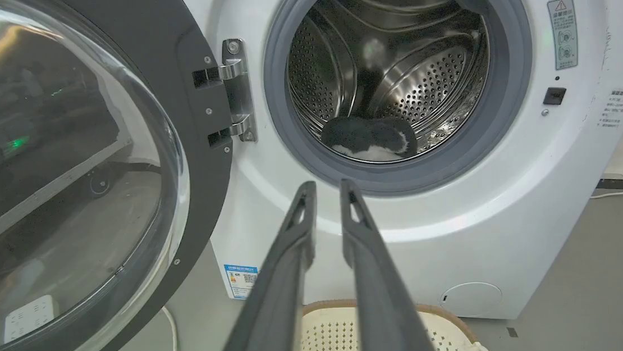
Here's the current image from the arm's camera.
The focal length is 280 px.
Input: In three-dimensional space, how far apart are the point at (415, 203) and the point at (104, 261)?
A. 2.4 inches B. 16.4 inches C. 4.5 inches D. 8.6 inches
Output: B
Input: Along the viewing direction, how far away is the point at (268, 126)?
A. 7.7 inches B. 16.0 inches
Output: B
Input: Could you tell me how far apart the point at (544, 203) and the point at (517, 91) really are?
A. 7.0 inches B. 3.7 inches C. 13.4 inches D. 1.9 inches
Output: A
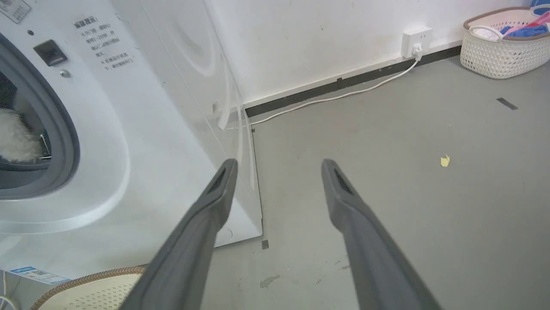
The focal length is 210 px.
Input: In three-dimensional space, how far apart are the point at (371, 74) and the point at (262, 247)?
A. 29.6 inches B. 6.6 inches C. 14.0 inches D. 62.6 inches
Output: A
Input: Along the viewing direction, how far away is the point at (413, 94)?
A. 56.9 inches B. 29.2 inches C. 111.1 inches D. 14.9 inches
Output: B
Input: Could you tell me how far apart the point at (413, 94) and the point at (82, 137) really are?
A. 53.2 inches B. 35.8 inches
Output: B
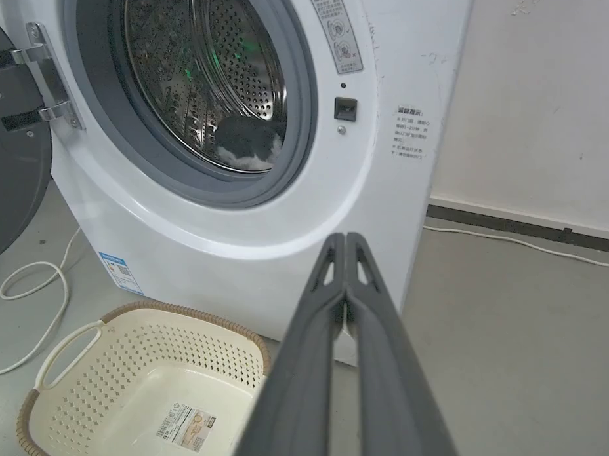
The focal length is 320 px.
Input: In three-dimensional space, how far apart are the point at (546, 302) and the point at (470, 397)?
A. 12.5 inches B. 6.7 inches
Output: A
Input: Along the viewing direction, how far away is the point at (546, 302)?
A. 40.0 inches B. 60.1 inches C. 17.7 inches D. 26.6 inches
Output: D
Input: Could you tell me how far apart the point at (157, 341) and the point at (482, 381) really are?
A. 23.4 inches B. 50.4 inches C. 10.9 inches D. 5.1 inches
Output: A
